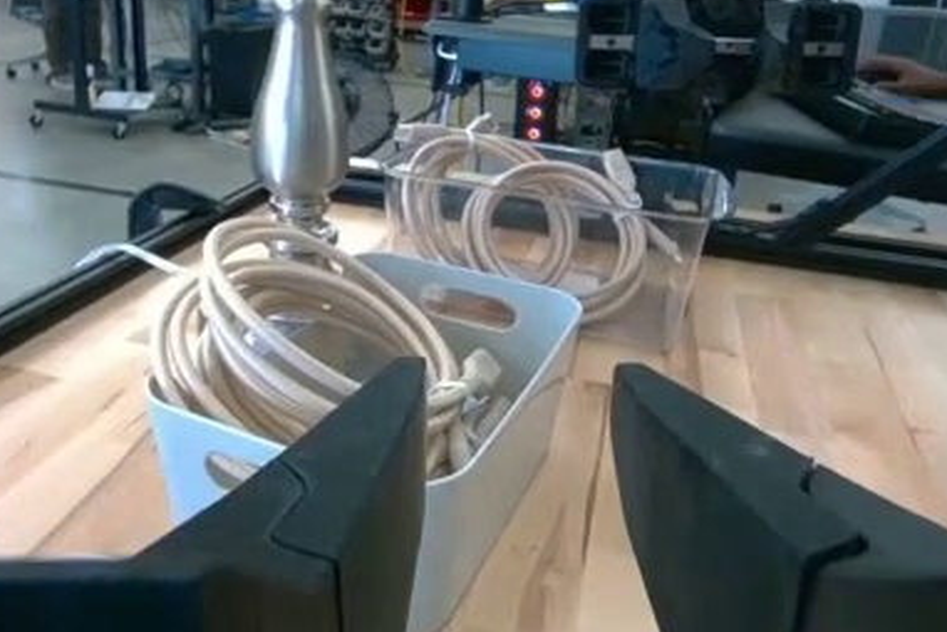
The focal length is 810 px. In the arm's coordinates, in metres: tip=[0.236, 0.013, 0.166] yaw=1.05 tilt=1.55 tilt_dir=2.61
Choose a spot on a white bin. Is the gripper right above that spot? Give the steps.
White bin: pixel (472, 499)
Spot straight below the gripper: below the picture
Gap right in the picture ≈ 0.005 m
Gap up in the picture ≈ 0.147 m
Picture right, in the arm's axes = (cos(yaw), sin(yaw)) = (cos(1.05), sin(1.05)) = (0.498, 0.867)
Picture up, in the arm's axes = (-sin(yaw), cos(yaw)) = (-0.867, 0.498)
Move = gap right · picture right + gap up · picture up = 0.005 · (0.498, 0.867) + 0.147 · (-0.867, 0.498) = (-0.125, 0.078) m
Target = tip + move = (0.236, 0.013) + (-0.125, 0.078) = (0.111, 0.091) m
Distance to move = √((-0.125)² + 0.078²) = 0.147 m
Lined up (within 0.02 m)? 0.147 ≥ 0.02, so no
